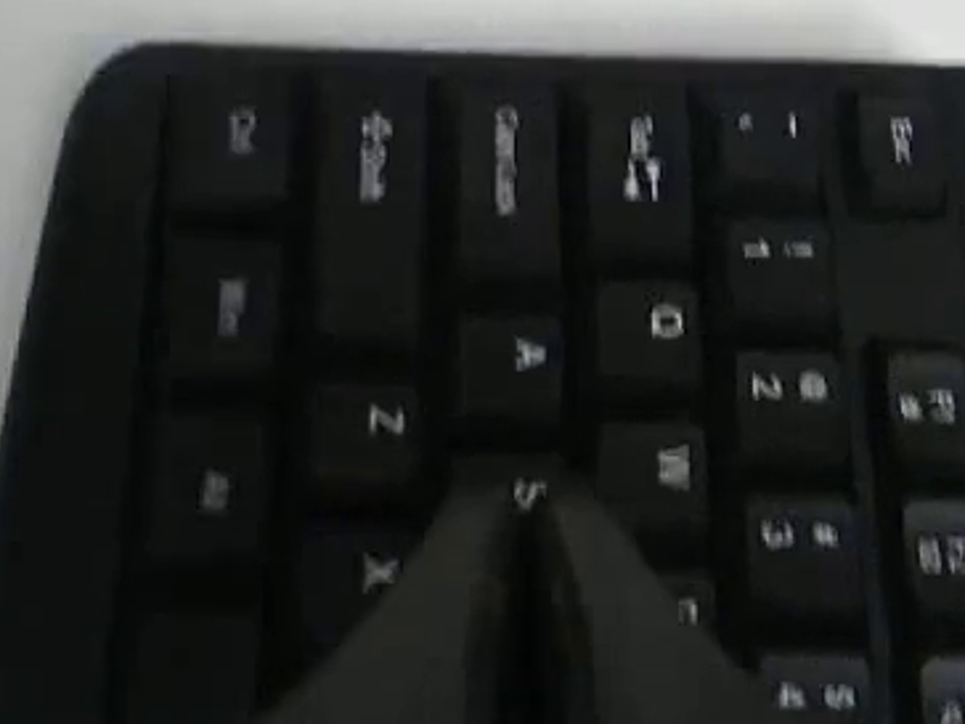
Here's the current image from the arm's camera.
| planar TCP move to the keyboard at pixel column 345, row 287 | 23 millimetres to the left / 10 millimetres up |
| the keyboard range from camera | 176 millimetres |
